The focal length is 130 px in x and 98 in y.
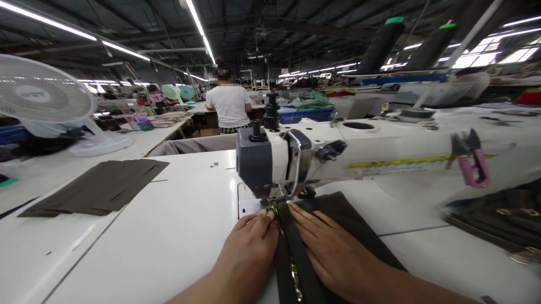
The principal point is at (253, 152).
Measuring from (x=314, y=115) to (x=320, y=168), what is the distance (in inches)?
60.53

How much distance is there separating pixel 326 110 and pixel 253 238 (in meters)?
1.584

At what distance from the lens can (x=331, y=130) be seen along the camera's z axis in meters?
0.142

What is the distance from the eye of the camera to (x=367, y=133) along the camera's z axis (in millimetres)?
136

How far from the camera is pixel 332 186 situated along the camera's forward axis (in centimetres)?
31.3

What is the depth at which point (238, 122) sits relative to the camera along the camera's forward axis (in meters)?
1.382

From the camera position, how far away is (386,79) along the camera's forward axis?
41.9cm

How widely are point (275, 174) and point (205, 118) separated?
2.377 m

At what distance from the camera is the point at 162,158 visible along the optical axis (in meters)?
0.496

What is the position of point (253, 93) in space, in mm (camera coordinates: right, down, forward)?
(-5, -981, 1647)

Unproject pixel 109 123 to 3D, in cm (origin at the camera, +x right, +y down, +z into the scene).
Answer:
(-114.1, -30.4, 104.4)

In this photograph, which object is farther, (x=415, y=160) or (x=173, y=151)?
(x=173, y=151)

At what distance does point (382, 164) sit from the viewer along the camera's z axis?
0.481 feet

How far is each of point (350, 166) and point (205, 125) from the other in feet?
6.981

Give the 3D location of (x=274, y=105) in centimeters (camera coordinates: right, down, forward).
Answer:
(2.1, -6.4, 13.7)

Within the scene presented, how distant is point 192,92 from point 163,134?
348.0 centimetres

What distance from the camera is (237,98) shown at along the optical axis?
1.216 m

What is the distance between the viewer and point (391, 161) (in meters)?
0.146

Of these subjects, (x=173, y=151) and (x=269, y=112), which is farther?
(x=173, y=151)

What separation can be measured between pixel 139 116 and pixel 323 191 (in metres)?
1.298
